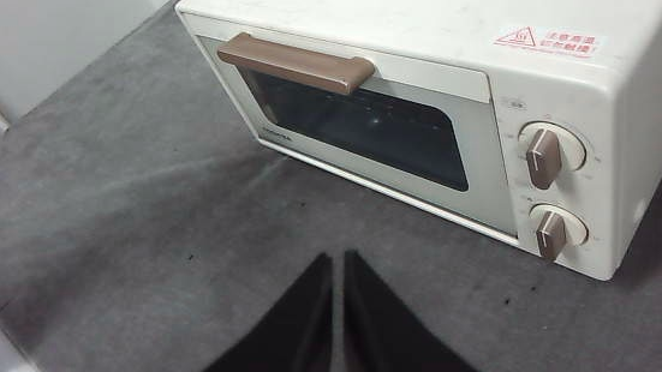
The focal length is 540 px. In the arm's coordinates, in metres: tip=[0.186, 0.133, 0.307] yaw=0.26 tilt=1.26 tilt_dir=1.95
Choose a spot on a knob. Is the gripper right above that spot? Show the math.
Knob: pixel (554, 150)
Going straight down, the gripper lands: below the picture
Gap right in the picture ≈ 0.079 m
Gap up in the picture ≈ 0.141 m
Picture right, in the arm's axes = (cos(yaw), sin(yaw)) = (cos(0.26), sin(0.26)) = (0.966, 0.257)
Picture up, in the arm's axes = (-sin(yaw), cos(yaw)) = (-0.257, 0.966)
Move = gap right × picture right + gap up × picture up = 0.079 × (0.966, 0.257) + 0.141 × (-0.257, 0.966) = (0.040, 0.157) m
New position = tip + move = (0.186, 0.133) + (0.040, 0.157) = (0.226, 0.290) m
Length of the move = √(0.040² + 0.157²) = 0.162 m
Lined up (within 0.02 m)? 0.162 ≥ 0.02, so no
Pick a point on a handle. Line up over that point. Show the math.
Handle: pixel (334, 75)
Going straight down, the gripper lands: below the picture
Gap right in the picture ≈ -0.031 m
Gap up in the picture ≈ 0.216 m
Picture right, in the arm's axes = (cos(yaw), sin(yaw)) = (cos(0.26), sin(0.26)) = (0.966, 0.257)
Picture up, in the arm's axes = (-sin(yaw), cos(yaw)) = (-0.257, 0.966)
Move = gap right × picture right + gap up × picture up = -0.031 × (0.966, 0.257) + 0.216 × (-0.257, 0.966) = (-0.085, 0.201) m
New position = tip + move = (0.186, 0.133) + (-0.085, 0.201) = (0.101, 0.334) m
Length of the move = √((-0.085)² + 0.201²) = 0.218 m
Lined up before the move (within 0.02 m)? 0.218 ≥ 0.02, so no
